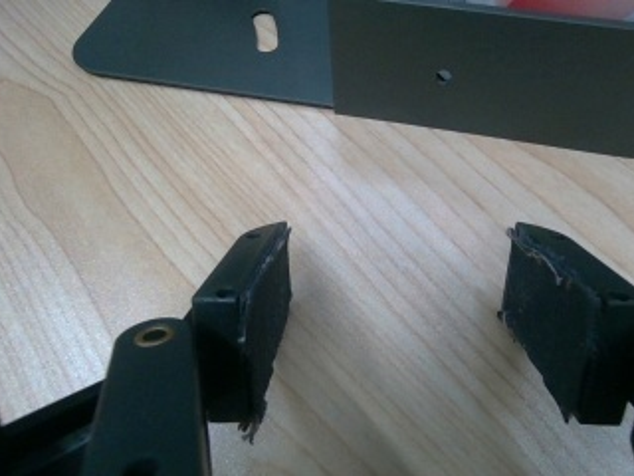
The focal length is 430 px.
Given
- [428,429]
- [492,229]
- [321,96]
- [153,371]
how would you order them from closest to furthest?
[153,371] → [428,429] → [492,229] → [321,96]

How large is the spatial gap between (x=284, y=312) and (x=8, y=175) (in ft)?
0.34

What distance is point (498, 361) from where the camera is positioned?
3.86 inches

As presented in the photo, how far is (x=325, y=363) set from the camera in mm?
102

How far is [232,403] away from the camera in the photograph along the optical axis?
6.9 cm

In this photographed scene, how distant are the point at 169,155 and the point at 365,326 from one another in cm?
8.2

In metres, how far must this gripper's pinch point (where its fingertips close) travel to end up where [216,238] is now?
0.05

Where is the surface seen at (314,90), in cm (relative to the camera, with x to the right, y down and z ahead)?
(-0.1, -5.0, 14.6)

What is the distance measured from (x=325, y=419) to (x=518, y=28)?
0.337ft

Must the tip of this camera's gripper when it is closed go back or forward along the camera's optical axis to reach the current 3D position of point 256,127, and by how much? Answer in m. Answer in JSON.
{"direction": "forward", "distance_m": 0.031}

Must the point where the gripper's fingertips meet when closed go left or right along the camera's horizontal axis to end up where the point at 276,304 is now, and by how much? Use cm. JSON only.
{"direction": "left", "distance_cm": 2.7}

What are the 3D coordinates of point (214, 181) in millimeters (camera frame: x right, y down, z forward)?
(-30, -17, 132)

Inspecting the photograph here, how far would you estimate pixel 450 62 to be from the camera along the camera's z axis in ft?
0.37

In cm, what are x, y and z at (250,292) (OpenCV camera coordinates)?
(-1.0, 0.8, 6.8)

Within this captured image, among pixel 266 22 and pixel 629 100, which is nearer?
pixel 629 100

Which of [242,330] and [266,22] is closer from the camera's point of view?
[242,330]

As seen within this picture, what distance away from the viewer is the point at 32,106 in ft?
0.51

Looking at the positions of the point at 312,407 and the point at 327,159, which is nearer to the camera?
the point at 312,407

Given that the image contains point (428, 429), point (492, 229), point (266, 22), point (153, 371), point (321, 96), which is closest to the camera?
point (153, 371)

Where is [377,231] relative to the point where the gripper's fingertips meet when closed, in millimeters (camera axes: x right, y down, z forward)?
(-2, -8, 8)

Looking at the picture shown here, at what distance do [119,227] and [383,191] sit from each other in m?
0.08

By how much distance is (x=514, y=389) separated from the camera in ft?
0.31

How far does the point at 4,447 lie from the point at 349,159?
0.10 m

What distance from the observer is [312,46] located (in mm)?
159

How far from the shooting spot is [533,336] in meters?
0.08

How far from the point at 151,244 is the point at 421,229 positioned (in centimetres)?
7.4

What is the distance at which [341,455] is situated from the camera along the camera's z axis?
0.301ft
